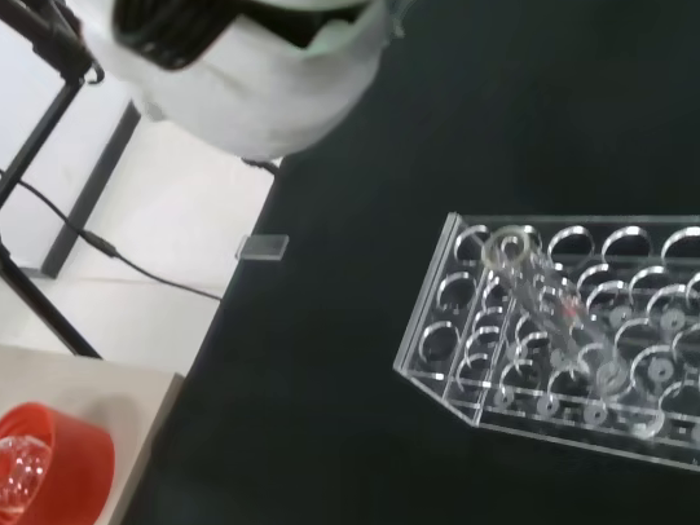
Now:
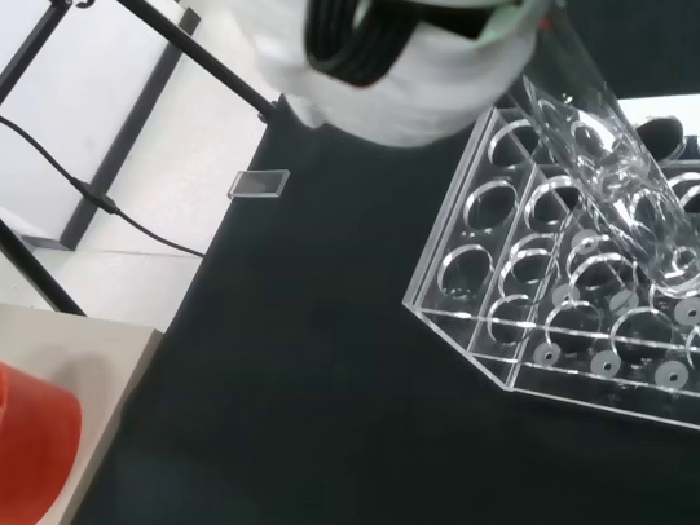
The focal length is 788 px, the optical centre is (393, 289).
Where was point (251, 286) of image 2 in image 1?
[260, 338]
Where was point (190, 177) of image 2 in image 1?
[169, 208]
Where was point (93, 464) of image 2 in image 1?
[128, 491]
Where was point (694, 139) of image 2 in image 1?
[601, 247]
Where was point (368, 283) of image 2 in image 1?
[359, 338]
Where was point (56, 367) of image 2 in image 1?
[87, 406]
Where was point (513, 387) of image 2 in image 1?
[478, 423]
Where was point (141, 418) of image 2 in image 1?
[169, 450]
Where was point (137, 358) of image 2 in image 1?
[161, 399]
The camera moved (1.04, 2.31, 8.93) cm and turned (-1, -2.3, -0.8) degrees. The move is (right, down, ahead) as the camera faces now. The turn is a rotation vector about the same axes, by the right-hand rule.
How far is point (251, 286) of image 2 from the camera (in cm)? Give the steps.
Same point in image 1: (260, 338)
Lens distortion: small
With the camera's turn undone = (260, 338) rotated by (1, 2.3, 0.8) degrees = (292, 322)
Parallax in x = 292 - 251 = 41 px
Pixels from centre = 292 - 393 = -101 px
Depth = (focal length × move right - pixels from centre × move ahead) / parallax = (788 × 1.04 - (-101) × 8.93) / 41 = (819.52 - (-901.93)) / 41 = 1721.45 / 41 = 42.0 cm
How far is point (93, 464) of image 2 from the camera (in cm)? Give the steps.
Same point in image 1: (128, 491)
Lens distortion: small
With the camera's turn undone = (128, 491) rotated by (1, 2.3, 0.8) degrees = (161, 471)
Parallax in x = 161 - 93 = 68 px
Pixels from centre = 161 - 393 = -232 px
Depth = (focal length × move right - pixels from centre × move ahead) / parallax = (788 × 1.04 - (-232) × 8.93) / 68 = (819.52 - (-2071.76)) / 68 = 2891.28 / 68 = 42.5 cm
